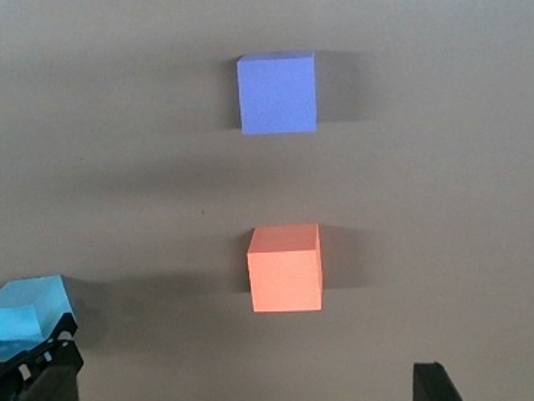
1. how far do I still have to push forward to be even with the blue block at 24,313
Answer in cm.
36.1
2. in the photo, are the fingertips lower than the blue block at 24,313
Yes
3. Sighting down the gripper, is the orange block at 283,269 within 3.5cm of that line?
No
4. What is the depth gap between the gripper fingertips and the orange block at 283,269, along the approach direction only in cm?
33.8
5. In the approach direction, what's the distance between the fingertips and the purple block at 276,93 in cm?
30.4
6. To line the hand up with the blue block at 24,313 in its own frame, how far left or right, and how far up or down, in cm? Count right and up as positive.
(-23.1, -12.1)
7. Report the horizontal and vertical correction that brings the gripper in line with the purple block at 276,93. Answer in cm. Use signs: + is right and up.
(0.8, 8.4)
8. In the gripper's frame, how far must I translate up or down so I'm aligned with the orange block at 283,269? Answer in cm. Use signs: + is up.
-7.1
